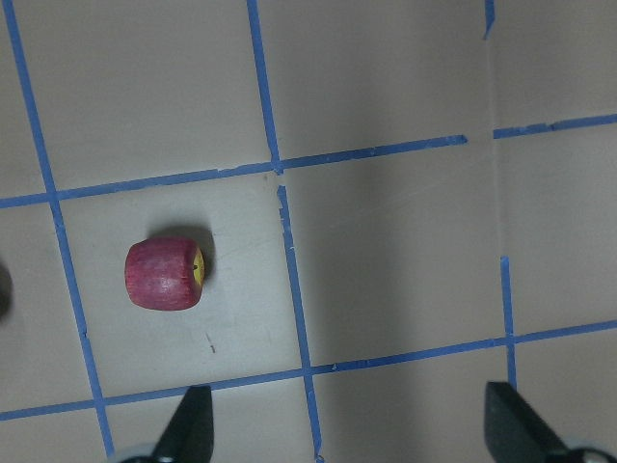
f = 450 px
Width-wise, the red apple comes in at 8 centimetres.
Measured from the camera, the red apple is 42 centimetres away.
